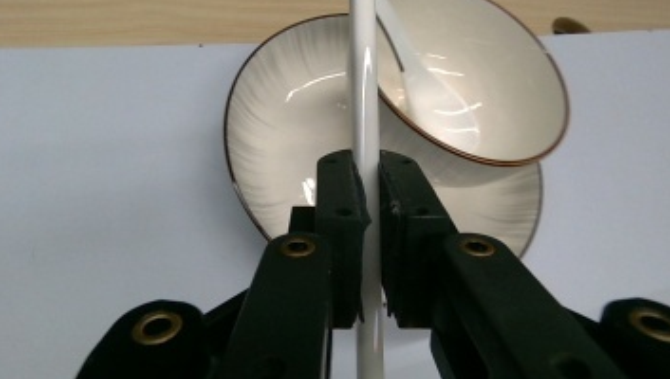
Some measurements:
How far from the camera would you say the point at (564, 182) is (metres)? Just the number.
0.279

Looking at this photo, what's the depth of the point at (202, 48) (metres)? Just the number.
0.256

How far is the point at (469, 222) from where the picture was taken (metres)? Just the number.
0.237

